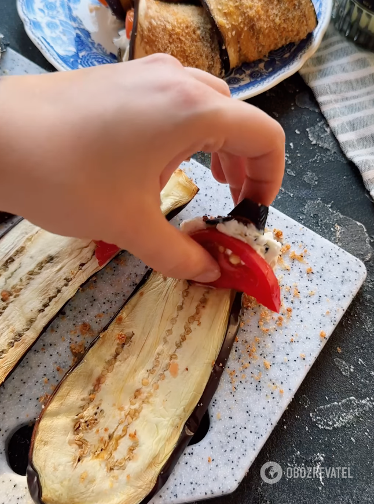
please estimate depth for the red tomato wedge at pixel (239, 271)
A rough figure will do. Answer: 30 cm.
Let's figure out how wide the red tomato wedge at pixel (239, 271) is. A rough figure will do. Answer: 2 cm.
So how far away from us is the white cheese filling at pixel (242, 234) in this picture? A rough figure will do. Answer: 30 cm.
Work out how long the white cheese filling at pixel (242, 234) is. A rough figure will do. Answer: 5 cm.
